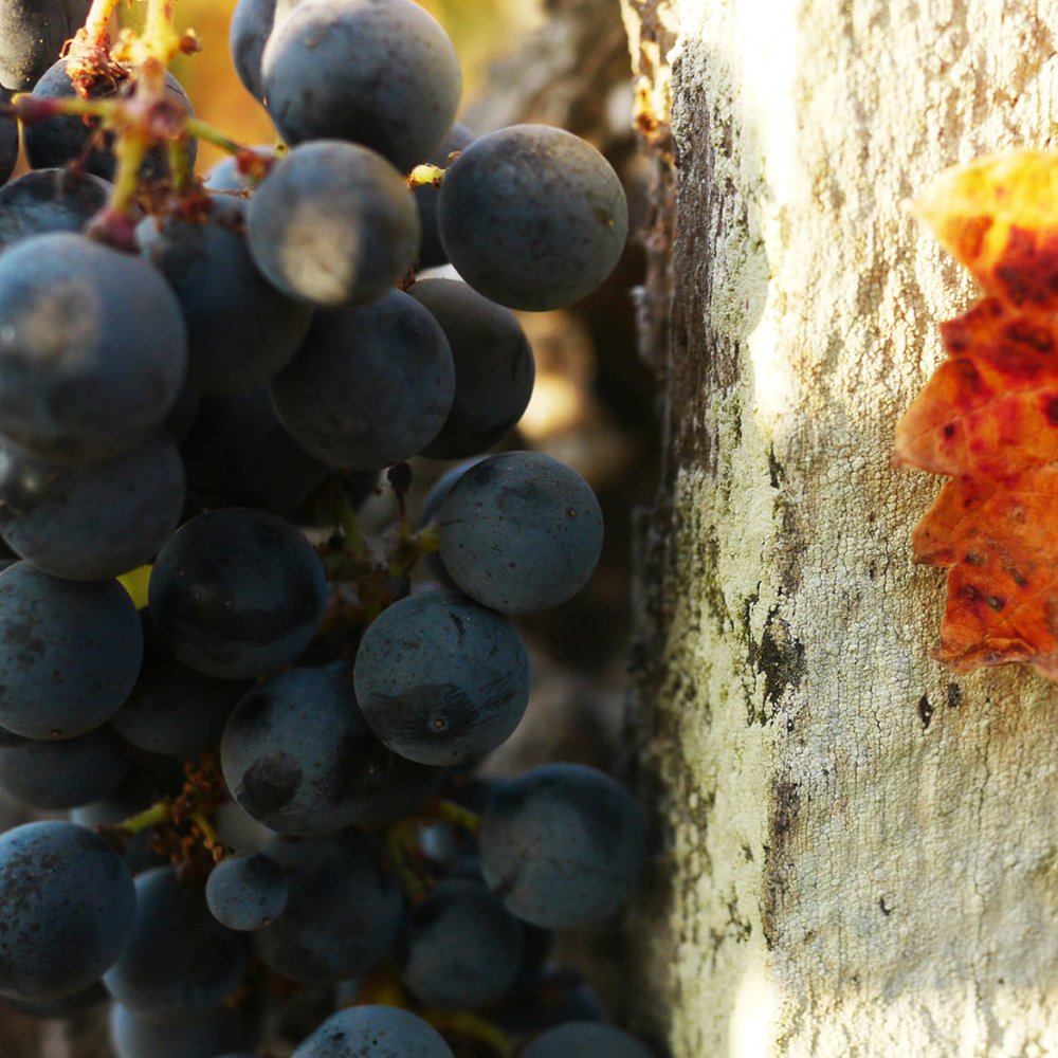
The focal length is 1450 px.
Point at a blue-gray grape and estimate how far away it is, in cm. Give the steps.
Location: (223, 299)
Endpoints: (179, 217), (266, 380)
Apparent size = √((266 − 179)² + (380 − 217)²) = 185 px
Actual size ≈ 1.4 cm
Distance from the camera = focal length × actual size / apparent size = 1450 × 1.4 / 185 = 11.0 cm
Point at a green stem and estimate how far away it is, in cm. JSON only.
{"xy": [213, 135], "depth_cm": 10.8}
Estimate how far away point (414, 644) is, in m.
0.129
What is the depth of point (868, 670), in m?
0.129
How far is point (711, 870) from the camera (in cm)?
14.7
